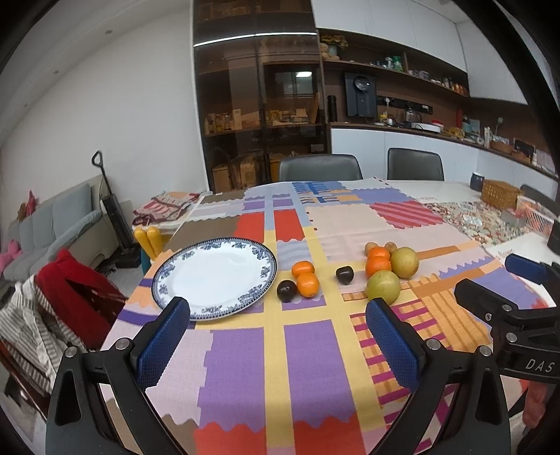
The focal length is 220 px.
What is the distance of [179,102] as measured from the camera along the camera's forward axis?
1.351m

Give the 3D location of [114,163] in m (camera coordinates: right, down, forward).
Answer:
(-1.521, -0.696, 1.492)

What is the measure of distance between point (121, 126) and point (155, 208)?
91.4cm

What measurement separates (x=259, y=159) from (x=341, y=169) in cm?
76.4

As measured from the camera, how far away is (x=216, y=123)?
1.323m

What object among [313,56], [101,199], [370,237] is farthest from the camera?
[101,199]

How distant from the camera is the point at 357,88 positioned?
1309mm

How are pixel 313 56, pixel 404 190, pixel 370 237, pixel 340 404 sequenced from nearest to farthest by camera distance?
pixel 340 404
pixel 370 237
pixel 404 190
pixel 313 56

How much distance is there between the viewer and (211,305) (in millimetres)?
284

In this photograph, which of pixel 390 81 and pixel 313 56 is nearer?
pixel 313 56

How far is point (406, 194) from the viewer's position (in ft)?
2.158

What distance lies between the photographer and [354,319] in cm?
25.1

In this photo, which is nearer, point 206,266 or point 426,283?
point 426,283

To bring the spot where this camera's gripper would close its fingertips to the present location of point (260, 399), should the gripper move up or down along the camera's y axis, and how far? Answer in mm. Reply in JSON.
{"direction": "down", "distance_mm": 125}

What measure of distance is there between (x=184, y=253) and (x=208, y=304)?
0.529 feet

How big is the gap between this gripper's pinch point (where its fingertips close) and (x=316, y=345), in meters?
0.137

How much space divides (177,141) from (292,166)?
47.18 inches

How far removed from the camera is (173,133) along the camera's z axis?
4.813ft

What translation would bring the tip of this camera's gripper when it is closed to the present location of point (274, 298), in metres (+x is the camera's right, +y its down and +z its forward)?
(-0.004, 0.051, 0.171)

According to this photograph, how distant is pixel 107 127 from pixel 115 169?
43.6 cm

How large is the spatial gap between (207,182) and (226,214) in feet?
2.975

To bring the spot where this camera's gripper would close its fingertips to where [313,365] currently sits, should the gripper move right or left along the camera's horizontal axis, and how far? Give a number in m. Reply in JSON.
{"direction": "right", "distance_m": 0.039}

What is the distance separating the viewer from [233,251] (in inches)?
16.06

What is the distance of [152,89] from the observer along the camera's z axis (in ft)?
4.112

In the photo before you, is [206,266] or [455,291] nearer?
[455,291]

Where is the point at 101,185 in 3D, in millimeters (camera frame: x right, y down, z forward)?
(-1636, -491, 1454)

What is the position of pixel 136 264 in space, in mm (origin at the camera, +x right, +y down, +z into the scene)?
(-1305, 245, 1669)
